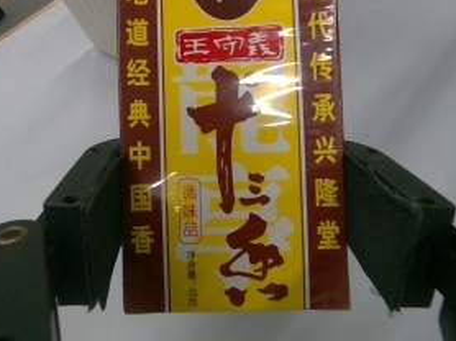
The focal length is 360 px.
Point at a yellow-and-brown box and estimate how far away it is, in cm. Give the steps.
Pixel: (228, 50)
Edges: (122, 131), (341, 126)
Apparent size = √((341 − 122)² + (131 − 126)²) = 219 px
True size ≈ 5.1 cm
Depth = focal length × true size / apparent size = 360 × 5.1 / 219 = 8.4 cm
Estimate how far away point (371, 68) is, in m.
0.226
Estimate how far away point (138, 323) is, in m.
0.165
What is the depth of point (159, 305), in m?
0.083
